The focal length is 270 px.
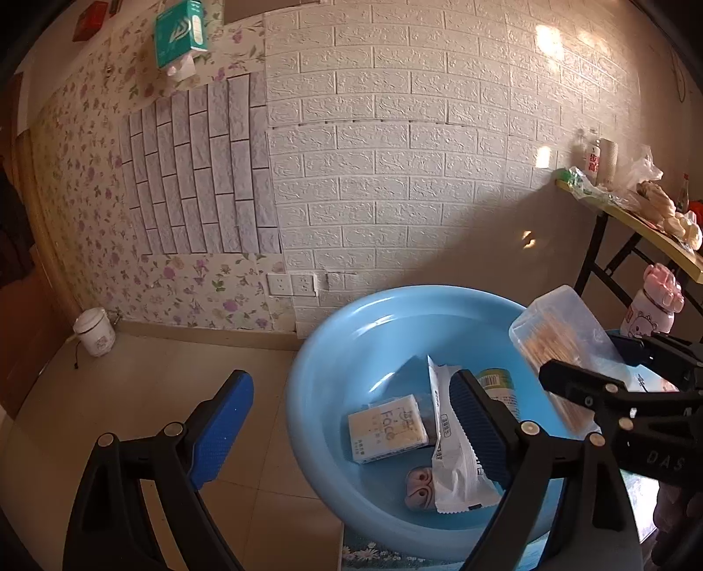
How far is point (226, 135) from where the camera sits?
25.01 inches

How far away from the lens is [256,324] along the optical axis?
1050 mm

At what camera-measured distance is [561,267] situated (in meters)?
0.79

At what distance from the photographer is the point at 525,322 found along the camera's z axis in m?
0.16

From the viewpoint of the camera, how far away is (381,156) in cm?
66.7

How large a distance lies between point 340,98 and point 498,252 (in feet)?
2.22

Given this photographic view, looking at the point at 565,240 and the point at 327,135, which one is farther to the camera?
the point at 565,240

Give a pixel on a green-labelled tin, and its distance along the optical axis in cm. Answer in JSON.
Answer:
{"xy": [497, 384], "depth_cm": 22.2}

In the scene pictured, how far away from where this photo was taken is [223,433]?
81mm

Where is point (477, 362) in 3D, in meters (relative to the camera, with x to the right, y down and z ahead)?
(0.141, 0.072, 0.272)

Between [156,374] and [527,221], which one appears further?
[156,374]

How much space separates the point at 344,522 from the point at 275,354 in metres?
1.08

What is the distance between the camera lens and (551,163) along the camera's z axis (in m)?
0.60

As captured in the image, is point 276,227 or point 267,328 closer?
point 276,227

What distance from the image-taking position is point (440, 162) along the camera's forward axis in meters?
0.66

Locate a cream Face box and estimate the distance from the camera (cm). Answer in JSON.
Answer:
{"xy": [389, 433], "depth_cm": 20.4}

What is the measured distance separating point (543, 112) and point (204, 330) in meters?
1.54

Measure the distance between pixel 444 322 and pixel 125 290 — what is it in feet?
4.68

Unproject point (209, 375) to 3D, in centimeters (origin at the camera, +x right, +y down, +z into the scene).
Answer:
(-60.7, 33.1, 101.2)

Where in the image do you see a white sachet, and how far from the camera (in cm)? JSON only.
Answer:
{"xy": [457, 444], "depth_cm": 17.2}
